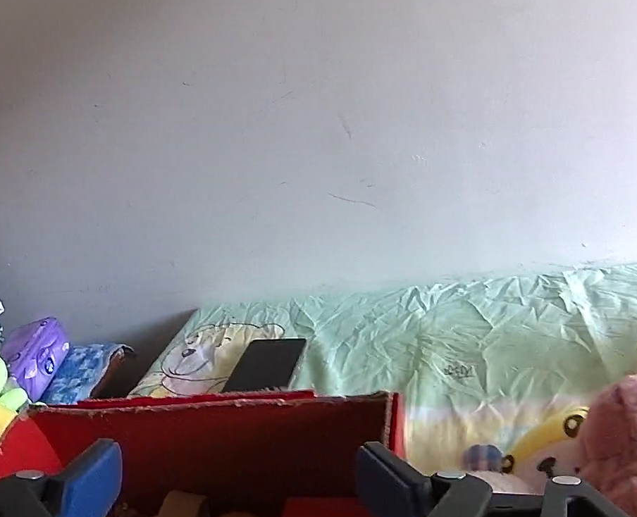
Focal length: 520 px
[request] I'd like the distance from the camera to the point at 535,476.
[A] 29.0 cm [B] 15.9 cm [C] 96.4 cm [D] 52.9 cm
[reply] A
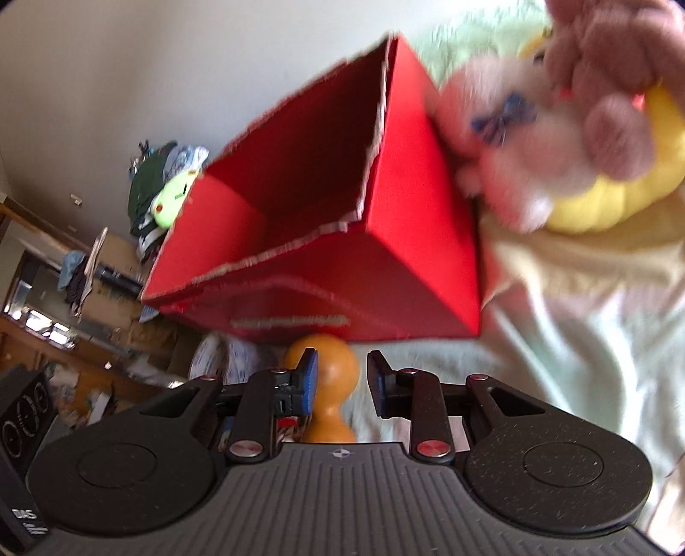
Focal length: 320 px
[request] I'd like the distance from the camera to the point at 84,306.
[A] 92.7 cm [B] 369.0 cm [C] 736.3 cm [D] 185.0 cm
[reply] A
